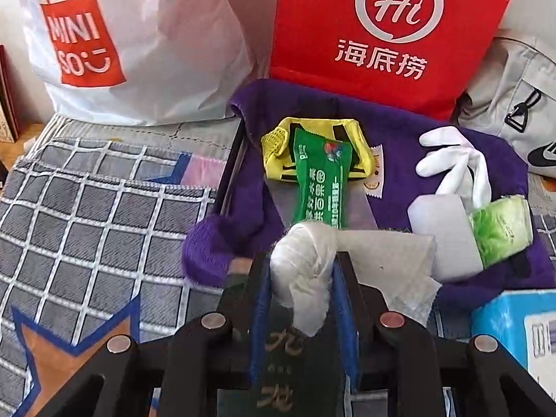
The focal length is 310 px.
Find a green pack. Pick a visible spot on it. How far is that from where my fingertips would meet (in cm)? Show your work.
Where the fingertips would meet: pixel (300, 263), depth ~ 13.1 cm
Green pack: pixel (320, 160), depth ~ 27.2 cm
Ahead = object depth - fingertip depth = 27.2 - 13.1 = 14.1 cm
Right of the fingertips ~ 1.8 cm
Down from the fingertips ~ -5.4 cm
Straight-line distance = sqrt(ahead**2 + right**2 + down**2) = sqrt(14.1**2 + 1.8**2 + (-5.4)**2) = 15.2 cm
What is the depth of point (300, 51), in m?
0.306
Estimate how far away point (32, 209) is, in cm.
21.9
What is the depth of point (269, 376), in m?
0.144
